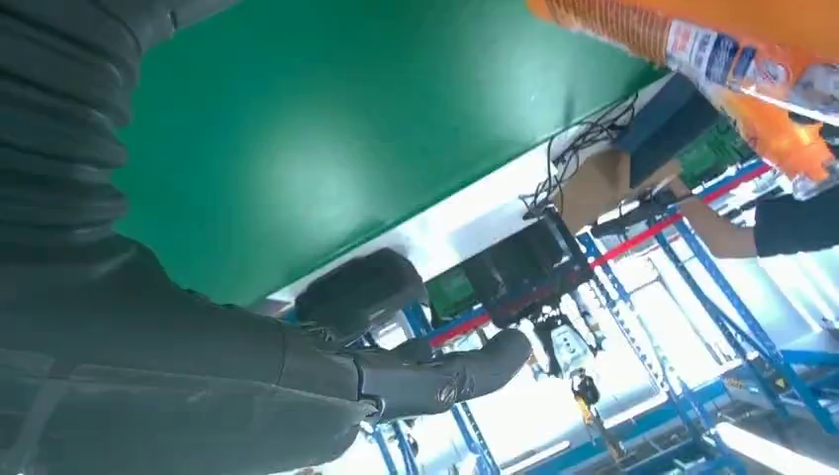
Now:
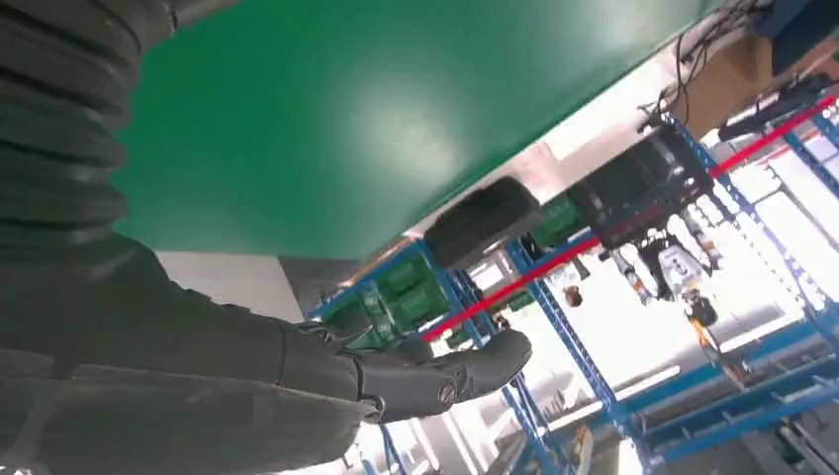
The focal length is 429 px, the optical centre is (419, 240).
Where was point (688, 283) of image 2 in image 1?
[575, 362]
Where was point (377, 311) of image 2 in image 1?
hidden
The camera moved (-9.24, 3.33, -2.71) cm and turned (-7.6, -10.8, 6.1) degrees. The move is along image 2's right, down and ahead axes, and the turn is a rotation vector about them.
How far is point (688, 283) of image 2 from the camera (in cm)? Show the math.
In image 1: (575, 362)
Lens distortion: small
With the camera's turn undone = (575, 362) rotated by (7.6, 10.8, -6.1) degrees = (679, 288)
Disparity in x = 679 − 688 = -9 px, too small to triangulate
Depth by eye ≈ 304.6 cm
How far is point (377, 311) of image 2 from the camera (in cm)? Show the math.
In image 1: hidden, so can't triangulate
Depth by eye ≈ 305.8 cm
